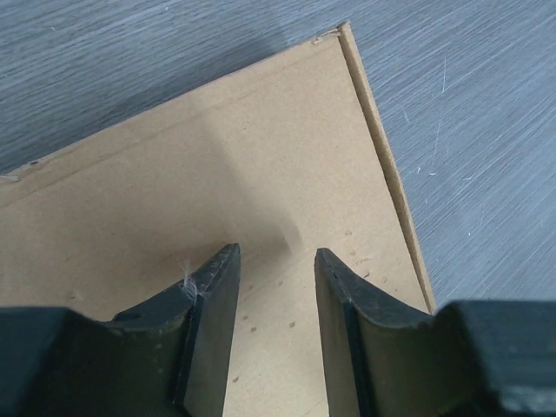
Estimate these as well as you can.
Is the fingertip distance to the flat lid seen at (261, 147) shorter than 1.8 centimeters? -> No
